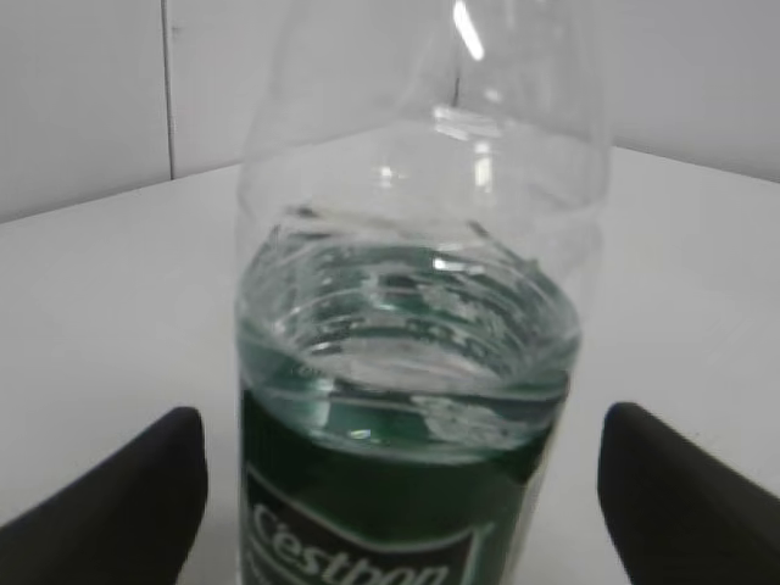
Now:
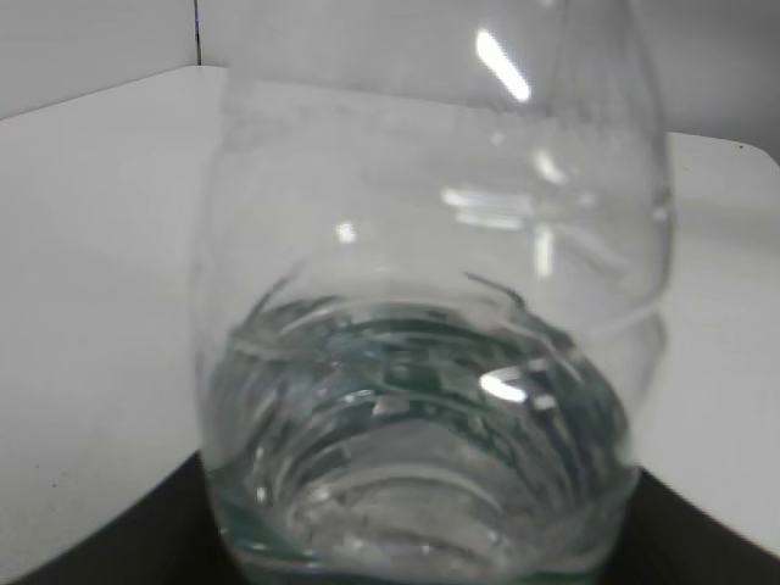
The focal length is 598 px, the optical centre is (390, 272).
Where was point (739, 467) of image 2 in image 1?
out of view
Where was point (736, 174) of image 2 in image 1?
out of view
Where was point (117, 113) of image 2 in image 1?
[394, 151]
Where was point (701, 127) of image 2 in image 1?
out of view
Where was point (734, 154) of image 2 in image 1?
out of view
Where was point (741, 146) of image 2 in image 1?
out of view
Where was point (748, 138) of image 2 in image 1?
out of view
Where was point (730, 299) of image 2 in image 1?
out of view
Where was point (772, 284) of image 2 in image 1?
out of view
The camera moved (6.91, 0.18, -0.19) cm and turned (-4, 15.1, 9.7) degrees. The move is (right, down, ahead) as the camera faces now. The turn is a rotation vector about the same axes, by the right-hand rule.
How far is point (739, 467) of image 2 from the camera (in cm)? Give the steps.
In image 1: out of view, so can't triangulate
Depth by eye ≈ 20.5 cm
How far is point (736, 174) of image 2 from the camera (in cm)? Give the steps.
In image 1: out of view, so can't triangulate
Depth by eye ≈ 47.4 cm
